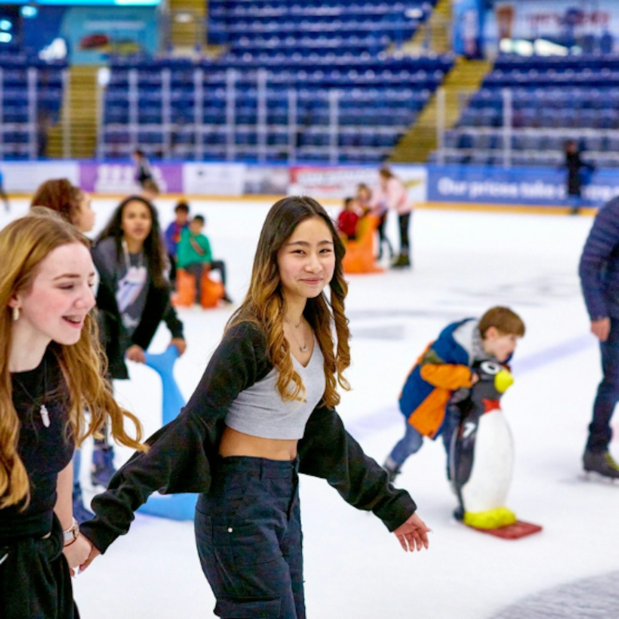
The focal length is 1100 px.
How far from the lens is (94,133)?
26.5 m

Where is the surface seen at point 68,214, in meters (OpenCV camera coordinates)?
(-0.86, -0.34, 3.92)

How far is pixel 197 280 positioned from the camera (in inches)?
369

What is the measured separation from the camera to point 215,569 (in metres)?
2.33

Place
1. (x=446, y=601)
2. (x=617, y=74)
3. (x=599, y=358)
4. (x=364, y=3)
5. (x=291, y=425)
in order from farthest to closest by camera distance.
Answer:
1. (x=364, y=3)
2. (x=617, y=74)
3. (x=599, y=358)
4. (x=446, y=601)
5. (x=291, y=425)

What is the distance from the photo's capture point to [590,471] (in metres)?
4.79

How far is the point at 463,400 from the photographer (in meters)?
4.15

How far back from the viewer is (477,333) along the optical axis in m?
4.11

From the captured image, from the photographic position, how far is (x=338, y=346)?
8.14 ft

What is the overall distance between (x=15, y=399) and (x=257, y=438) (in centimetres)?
64

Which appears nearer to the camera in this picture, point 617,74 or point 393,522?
point 393,522

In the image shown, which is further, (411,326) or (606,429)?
(411,326)

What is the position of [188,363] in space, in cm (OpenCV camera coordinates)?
(-77, 34, 702)

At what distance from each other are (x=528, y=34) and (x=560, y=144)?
643cm

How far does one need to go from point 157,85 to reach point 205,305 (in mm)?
17503

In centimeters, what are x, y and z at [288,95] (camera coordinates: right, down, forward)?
(-45, -458, 2358)

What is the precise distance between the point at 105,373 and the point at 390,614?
138 centimetres

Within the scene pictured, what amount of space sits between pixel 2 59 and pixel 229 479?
2794 cm

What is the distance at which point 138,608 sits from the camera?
332cm

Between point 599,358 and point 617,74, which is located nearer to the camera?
point 599,358

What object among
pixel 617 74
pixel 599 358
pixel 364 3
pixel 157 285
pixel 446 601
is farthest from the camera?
pixel 364 3

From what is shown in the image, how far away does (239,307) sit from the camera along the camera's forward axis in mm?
2424

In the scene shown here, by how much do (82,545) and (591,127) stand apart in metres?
20.5
